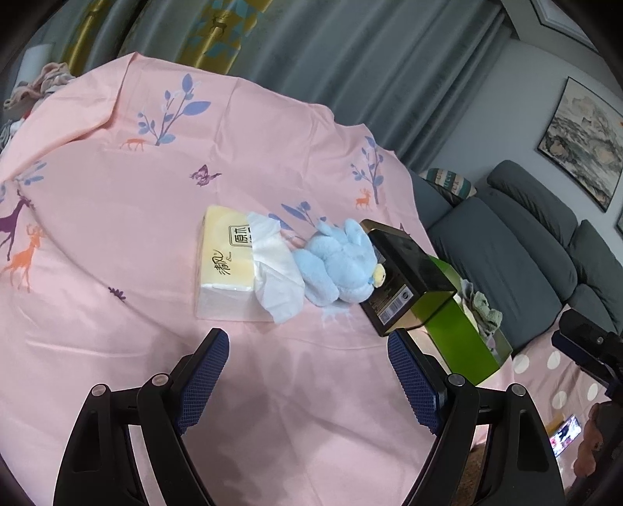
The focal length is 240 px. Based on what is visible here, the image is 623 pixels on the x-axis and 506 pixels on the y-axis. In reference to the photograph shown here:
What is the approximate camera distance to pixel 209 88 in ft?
1.367

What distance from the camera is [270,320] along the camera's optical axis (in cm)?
23.7

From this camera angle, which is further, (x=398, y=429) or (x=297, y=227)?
(x=297, y=227)

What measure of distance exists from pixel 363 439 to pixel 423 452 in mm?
86

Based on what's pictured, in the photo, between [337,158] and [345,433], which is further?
[337,158]

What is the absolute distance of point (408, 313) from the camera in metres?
0.283

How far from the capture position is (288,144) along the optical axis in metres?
0.561

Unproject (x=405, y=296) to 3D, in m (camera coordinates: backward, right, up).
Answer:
(-0.276, 0.118, -0.036)

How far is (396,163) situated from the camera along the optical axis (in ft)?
2.566

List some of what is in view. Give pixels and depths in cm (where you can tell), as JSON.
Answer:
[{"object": "light blue plush toy", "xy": [337, 269], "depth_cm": 26.9}, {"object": "grey sofa", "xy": [526, 241]}, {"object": "lit phone", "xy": [565, 434]}, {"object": "open green box", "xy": [463, 335], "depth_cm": 30.8}, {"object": "pink patterned cloth", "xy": [117, 234], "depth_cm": 20.6}, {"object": "yellow tissue pack", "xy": [228, 259], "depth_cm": 19.9}]

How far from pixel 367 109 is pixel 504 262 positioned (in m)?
0.951

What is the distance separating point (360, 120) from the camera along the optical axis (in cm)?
103.0

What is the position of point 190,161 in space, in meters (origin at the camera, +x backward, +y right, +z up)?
(-0.397, -0.231, 0.205)

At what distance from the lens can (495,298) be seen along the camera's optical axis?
0.691 meters

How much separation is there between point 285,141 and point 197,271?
0.478m

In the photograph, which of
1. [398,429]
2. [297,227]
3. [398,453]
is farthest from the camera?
[297,227]

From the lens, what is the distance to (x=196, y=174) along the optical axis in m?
0.376
